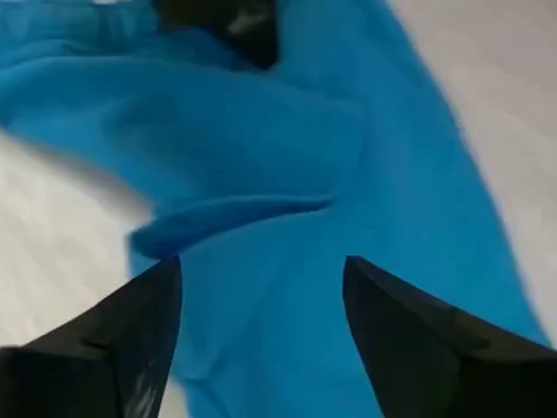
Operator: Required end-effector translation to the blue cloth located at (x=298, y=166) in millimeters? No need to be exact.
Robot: right by 28, up by 7, forward by 102
